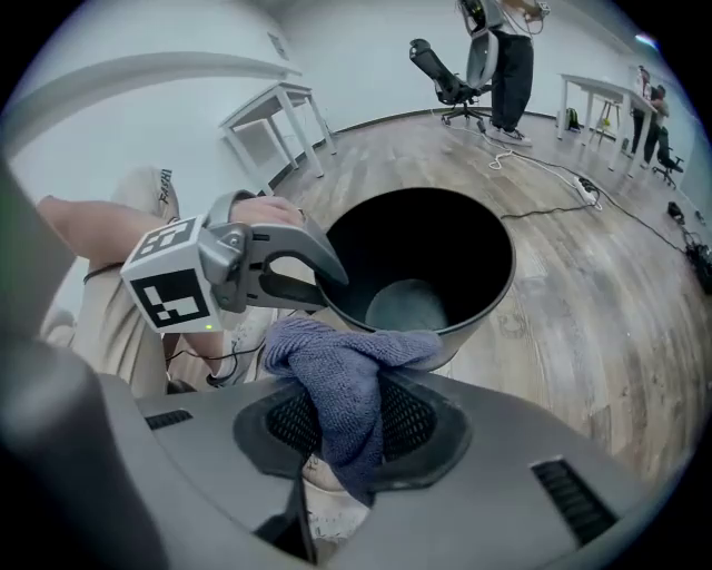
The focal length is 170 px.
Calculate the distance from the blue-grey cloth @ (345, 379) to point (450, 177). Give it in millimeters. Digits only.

944

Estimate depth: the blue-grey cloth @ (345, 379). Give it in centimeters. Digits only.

7.4

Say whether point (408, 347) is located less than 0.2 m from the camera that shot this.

yes

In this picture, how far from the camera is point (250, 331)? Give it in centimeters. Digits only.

41.4

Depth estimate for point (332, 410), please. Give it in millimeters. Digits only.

72

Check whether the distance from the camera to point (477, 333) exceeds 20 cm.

yes

